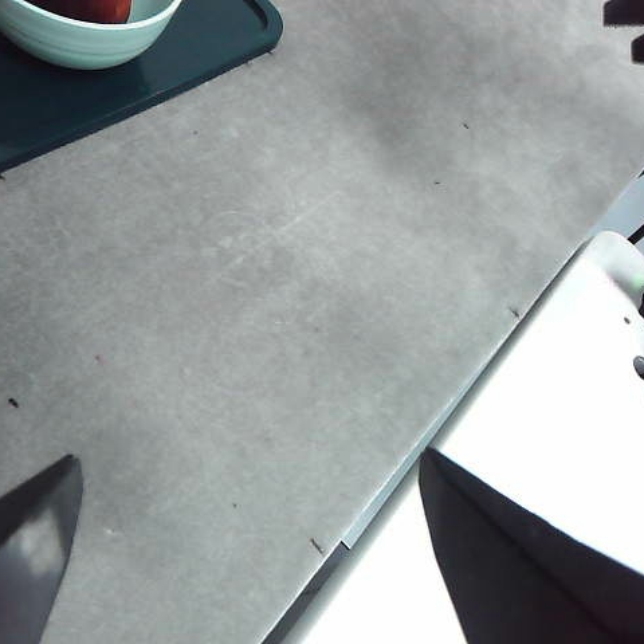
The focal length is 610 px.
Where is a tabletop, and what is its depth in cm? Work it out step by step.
Position in the image: (256, 297)
Endpoints: (103, 131), (376, 510)
Span in pixels = √((376 - 103)² + (510 - 131)²) = 467 px
Physical span ≈ 26.0 cm
Distance from the camera = focal length · physical span / span in pixels = 610 · 26.0 / 467 = 34.0 cm
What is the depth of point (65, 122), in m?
0.342
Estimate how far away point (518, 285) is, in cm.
42.6
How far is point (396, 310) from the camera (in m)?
0.378
